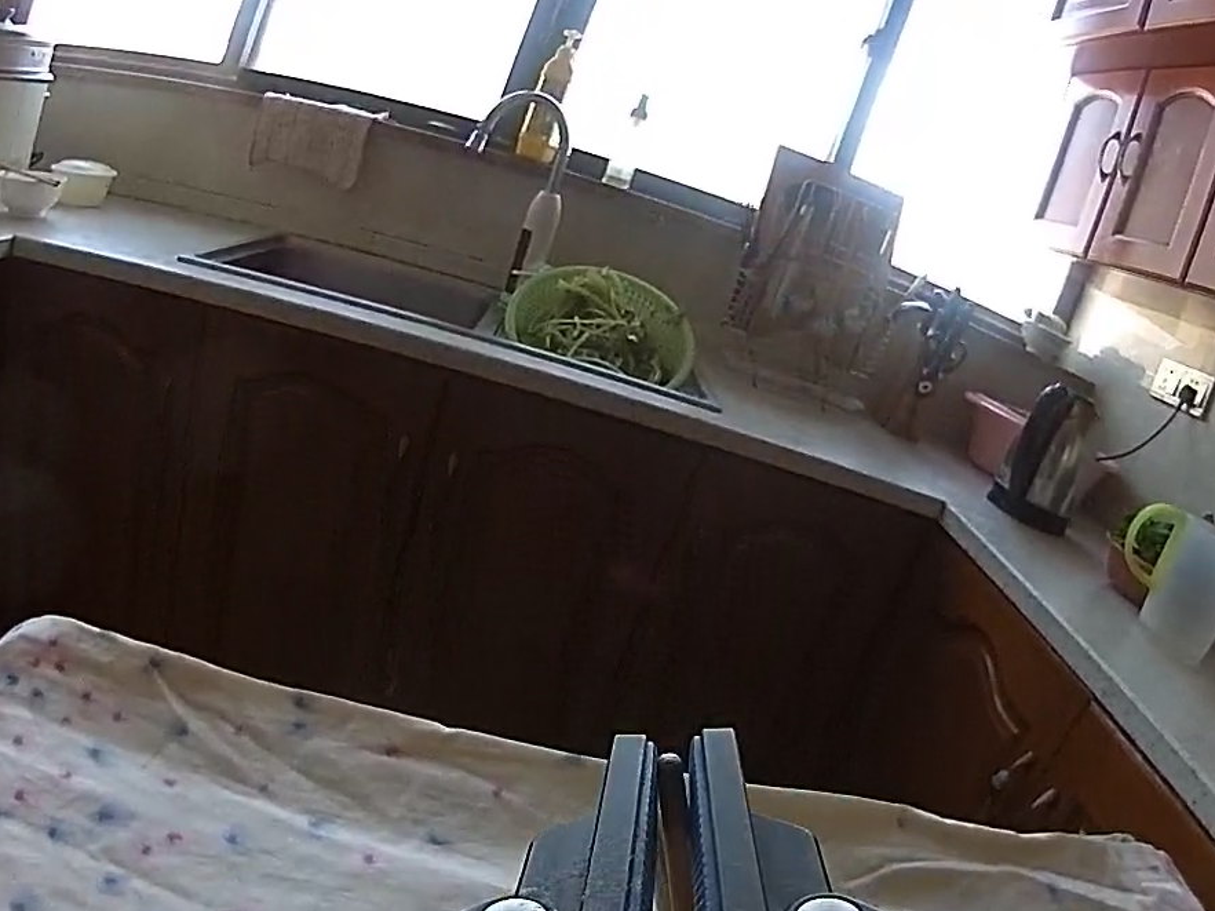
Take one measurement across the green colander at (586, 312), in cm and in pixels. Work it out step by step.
True size ~ 30.2 cm
Edge pixels: (515, 291), (695, 345)
Size in the image = sqrt((695 - 515)**2 + (345 - 291)**2) = 188 px
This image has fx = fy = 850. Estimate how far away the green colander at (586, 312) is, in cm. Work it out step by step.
Distance = focal length * true size / size in the image = 850 * 30.2 / 188 = 136.5 cm
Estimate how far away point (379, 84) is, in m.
1.538
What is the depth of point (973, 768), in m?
0.957
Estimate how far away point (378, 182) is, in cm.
143.1
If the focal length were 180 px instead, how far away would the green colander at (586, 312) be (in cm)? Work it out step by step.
Distance = focal length * true size / size in the image = 180 * 30.2 / 188 = 28.9 cm
